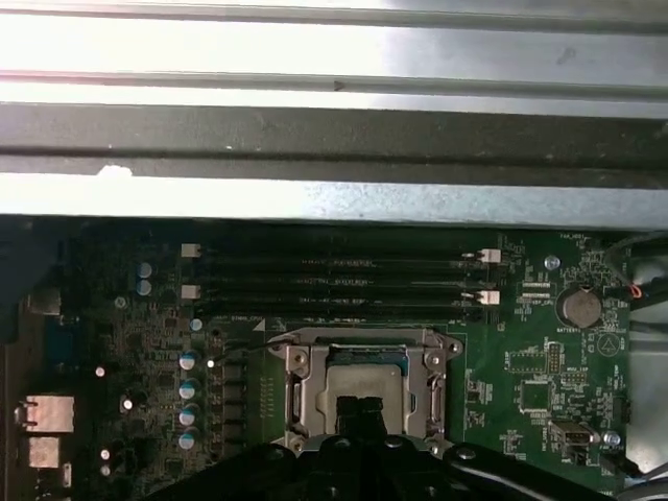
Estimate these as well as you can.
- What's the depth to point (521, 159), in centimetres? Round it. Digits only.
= 7
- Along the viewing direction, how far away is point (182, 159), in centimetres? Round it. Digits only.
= 7
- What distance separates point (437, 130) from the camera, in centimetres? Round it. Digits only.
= 7
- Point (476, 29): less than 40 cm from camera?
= yes
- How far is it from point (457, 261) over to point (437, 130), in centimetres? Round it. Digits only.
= 16
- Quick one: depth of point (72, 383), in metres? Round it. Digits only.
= 0.20
